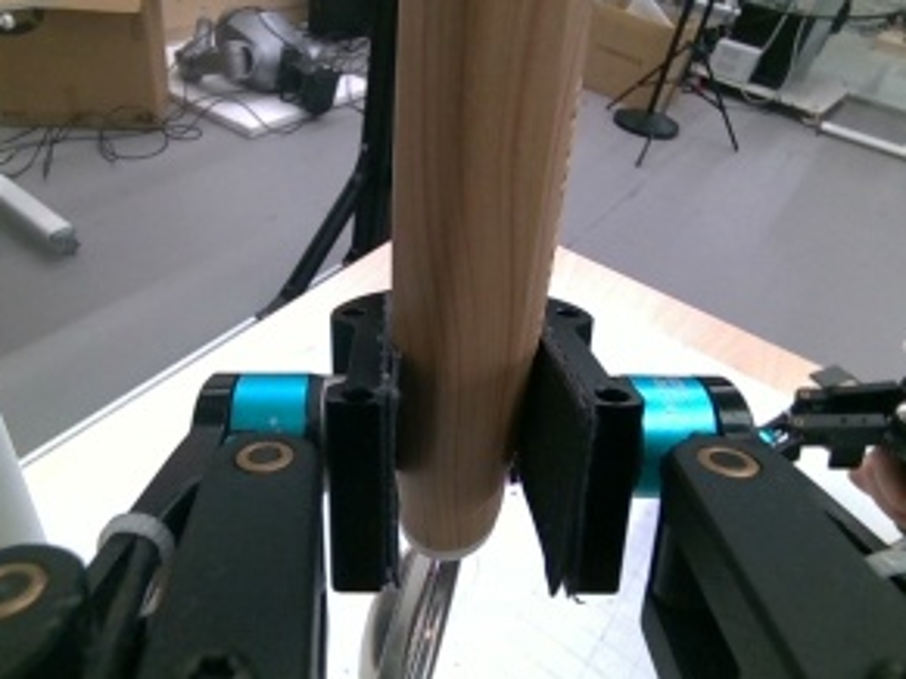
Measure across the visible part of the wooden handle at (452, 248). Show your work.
Physical size ~ 1.9 cm
Edges: (392, 247), (551, 251)
Size in the image = sqrt((551 - 392)**2 + (251 - 247)**2) = 159 px
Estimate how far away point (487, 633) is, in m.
0.412
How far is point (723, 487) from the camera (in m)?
0.066
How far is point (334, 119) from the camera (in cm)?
247.2
